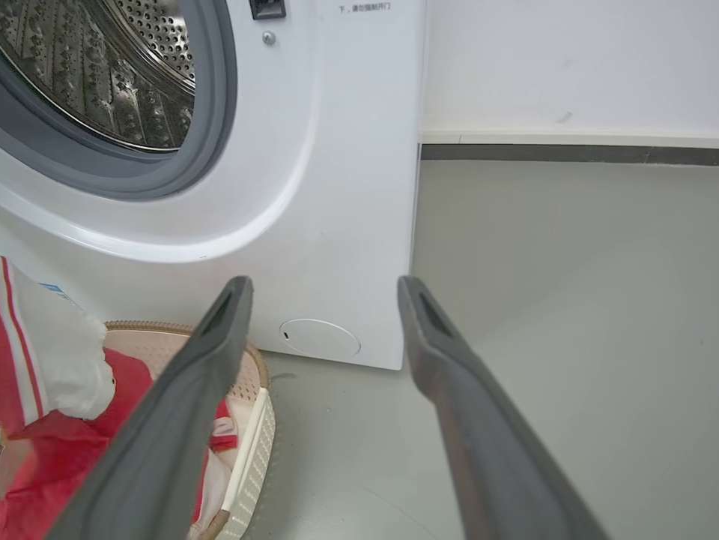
What's the depth of pixel 281,495 in this frame? Its depth is about 18.2 inches.
camera to pixel 249,184 longer than camera to pixel 514,303? Yes or no? no
Estimate the distance between the camera and pixel 577,396. 20.9 inches, roughly.
what depth is pixel 669,90 at Roughly 29.3 inches.
What is the distance between the camera and pixel 473,282? Pixel 473,282 sits about 26.7 inches away.
Under 40 inches from the camera, pixel 625,391? Yes or no? yes
